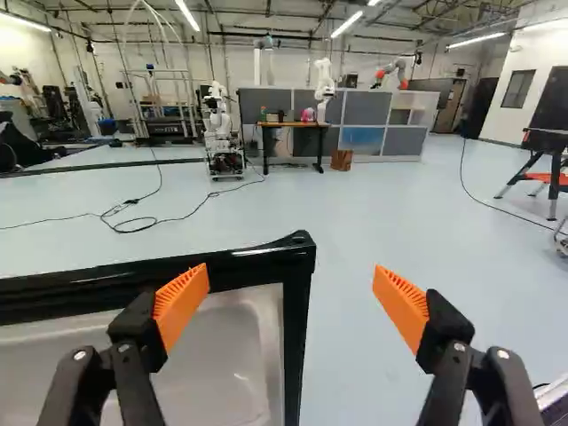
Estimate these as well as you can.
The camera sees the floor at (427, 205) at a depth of 2.47 m.
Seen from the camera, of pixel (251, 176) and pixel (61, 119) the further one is pixel (61, 119).
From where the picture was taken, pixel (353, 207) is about 2.36 m away.
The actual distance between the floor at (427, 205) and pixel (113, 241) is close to 3.11 m.
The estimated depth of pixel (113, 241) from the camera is 1.63 m.
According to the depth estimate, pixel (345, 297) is 1.24 m from the camera.
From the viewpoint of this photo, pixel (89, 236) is 1.69 m away.
